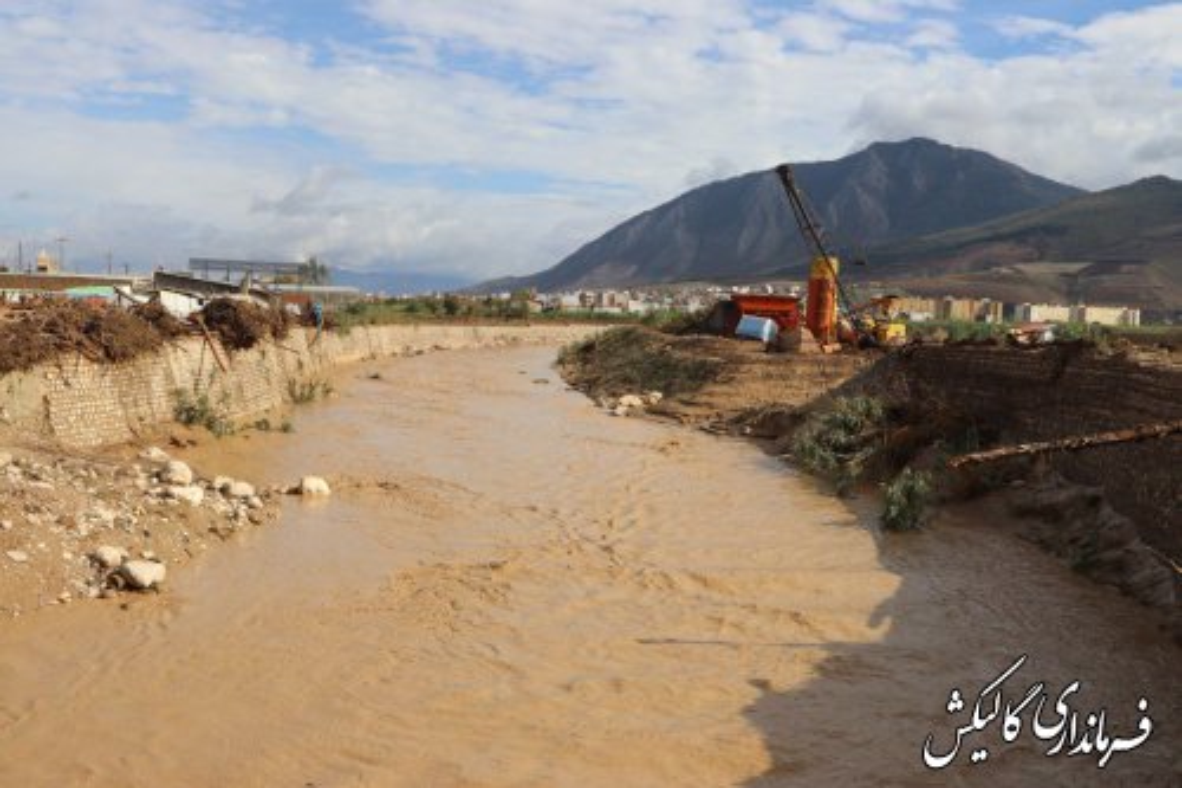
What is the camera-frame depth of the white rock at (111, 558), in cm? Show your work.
Edges: (89, 555), (128, 555)
Actual size parallel to the image plane: about 38.9 cm
Size in the image = 128 - 89 = 39 px
Focal length: about 1050 px
Distance from the camera = focal length * actual size / size in the image = 1050 * 38.9 / 39 = 1047.3 cm
